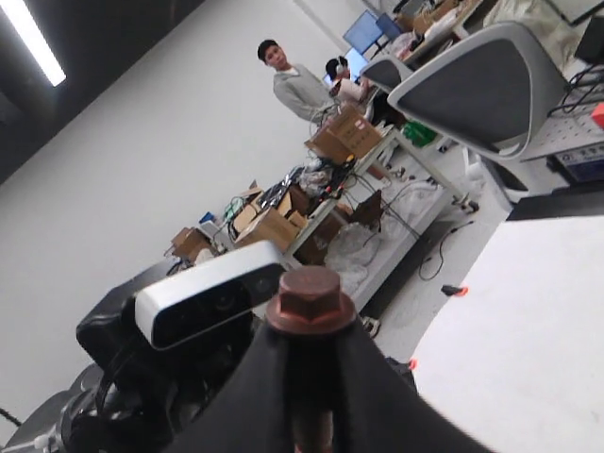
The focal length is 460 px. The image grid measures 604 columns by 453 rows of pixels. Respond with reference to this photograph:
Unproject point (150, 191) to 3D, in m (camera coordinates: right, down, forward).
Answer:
(-1.241, -0.124, 3.728)

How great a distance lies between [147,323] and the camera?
21.4cm

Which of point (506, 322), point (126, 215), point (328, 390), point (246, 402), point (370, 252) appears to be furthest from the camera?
point (126, 215)

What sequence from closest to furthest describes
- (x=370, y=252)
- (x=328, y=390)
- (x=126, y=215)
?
(x=328, y=390) → (x=370, y=252) → (x=126, y=215)

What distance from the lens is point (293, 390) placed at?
103 mm

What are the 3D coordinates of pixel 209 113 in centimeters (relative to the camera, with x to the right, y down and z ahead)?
(-79.3, -77.5, 387.0)

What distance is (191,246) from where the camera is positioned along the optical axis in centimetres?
339.5

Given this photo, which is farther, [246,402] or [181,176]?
[181,176]

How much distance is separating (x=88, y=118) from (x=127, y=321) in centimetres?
387.1

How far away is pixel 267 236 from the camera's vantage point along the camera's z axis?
7.913 ft

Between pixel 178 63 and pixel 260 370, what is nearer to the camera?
pixel 260 370

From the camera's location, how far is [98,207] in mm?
3643

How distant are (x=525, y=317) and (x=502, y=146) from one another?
2.777 feet

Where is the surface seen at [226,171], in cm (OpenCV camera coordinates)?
(-65.0, -29.4, 385.3)

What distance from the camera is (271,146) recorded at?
3.945 metres

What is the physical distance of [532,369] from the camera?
0.558m

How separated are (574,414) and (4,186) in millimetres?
3974

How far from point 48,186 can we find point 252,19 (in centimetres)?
215.3

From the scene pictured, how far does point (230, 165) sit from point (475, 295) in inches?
129.05

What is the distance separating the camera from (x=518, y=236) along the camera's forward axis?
2.529 ft

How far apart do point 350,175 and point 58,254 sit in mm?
2385

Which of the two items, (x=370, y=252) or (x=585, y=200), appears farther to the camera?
(x=370, y=252)

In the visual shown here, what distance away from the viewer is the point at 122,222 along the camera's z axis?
3.667 metres
